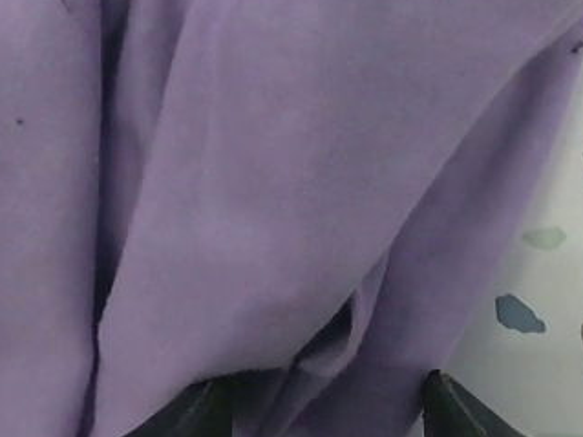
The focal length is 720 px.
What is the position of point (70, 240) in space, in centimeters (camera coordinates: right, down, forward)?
(-4.3, 0.5, 14.3)

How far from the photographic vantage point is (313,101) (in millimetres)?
117

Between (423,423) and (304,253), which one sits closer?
(304,253)

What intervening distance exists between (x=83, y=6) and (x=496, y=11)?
0.071m

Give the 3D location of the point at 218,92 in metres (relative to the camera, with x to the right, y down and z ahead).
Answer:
(-0.012, -0.020, 0.123)

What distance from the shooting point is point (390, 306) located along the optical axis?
148 millimetres

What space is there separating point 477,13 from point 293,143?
1.37 inches

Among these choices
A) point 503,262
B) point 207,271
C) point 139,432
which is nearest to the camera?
point 139,432

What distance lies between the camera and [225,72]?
0.122m

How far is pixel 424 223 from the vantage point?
14.5cm

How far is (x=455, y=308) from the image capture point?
0.147 meters

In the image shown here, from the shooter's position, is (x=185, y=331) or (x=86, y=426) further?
(x=86, y=426)

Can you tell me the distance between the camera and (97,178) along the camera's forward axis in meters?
0.145

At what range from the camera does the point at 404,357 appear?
150mm

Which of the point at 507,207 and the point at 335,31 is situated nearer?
the point at 335,31

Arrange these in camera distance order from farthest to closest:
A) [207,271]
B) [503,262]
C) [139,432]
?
[503,262] > [207,271] > [139,432]

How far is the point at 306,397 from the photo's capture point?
0.142 meters

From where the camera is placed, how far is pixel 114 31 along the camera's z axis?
14.5 cm

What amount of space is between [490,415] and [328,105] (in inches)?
2.22

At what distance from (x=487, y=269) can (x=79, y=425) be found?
9.5cm

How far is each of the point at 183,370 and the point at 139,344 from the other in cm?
1.1

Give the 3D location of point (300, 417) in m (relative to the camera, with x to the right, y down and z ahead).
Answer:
(0.002, 0.043, 0.152)

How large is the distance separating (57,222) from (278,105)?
0.169 feet
